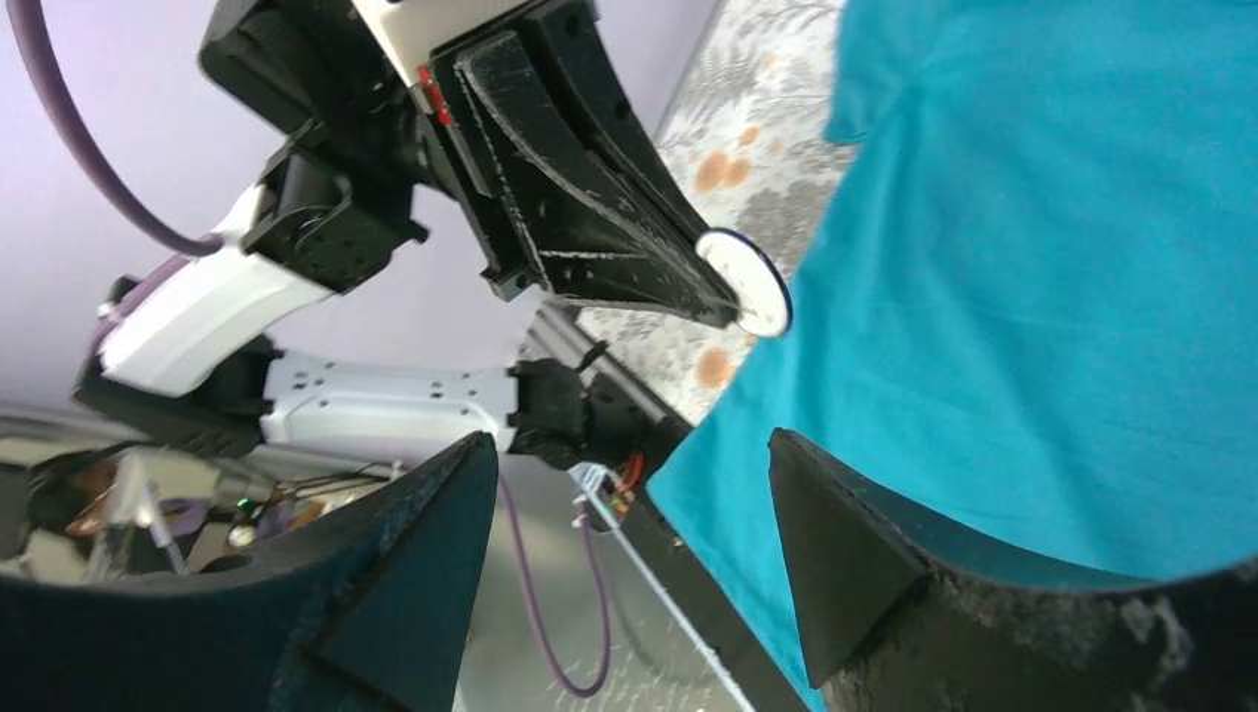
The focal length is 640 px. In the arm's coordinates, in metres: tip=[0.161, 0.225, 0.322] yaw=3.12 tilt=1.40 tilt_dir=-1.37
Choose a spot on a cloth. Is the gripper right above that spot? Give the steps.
Cloth: at (1010, 362)
Spot straight below the gripper: (1108, 553)
Error right in the picture ≈ -0.022 m
Error up in the picture ≈ 0.116 m
Picture right, in the arm's axes = (cos(yaw), sin(yaw)) = (cos(3.12), sin(3.12)) = (-1.000, 0.022)
Picture up, in the arm's axes = (-sin(yaw), cos(yaw)) = (-0.022, -1.000)
Move = error right × picture right + error up × picture up = -0.022 × (-1.000, 0.022) + 0.116 × (-0.022, -1.000) = (0.019, -0.116) m
New position = tip + move = (0.161, 0.225) + (0.019, -0.116) = (0.180, 0.109) m
Distance to move = √(0.019² + (-0.116)²) = 0.118 m
Lined up (within 0.02 m)? 0.118 ≥ 0.02, so no
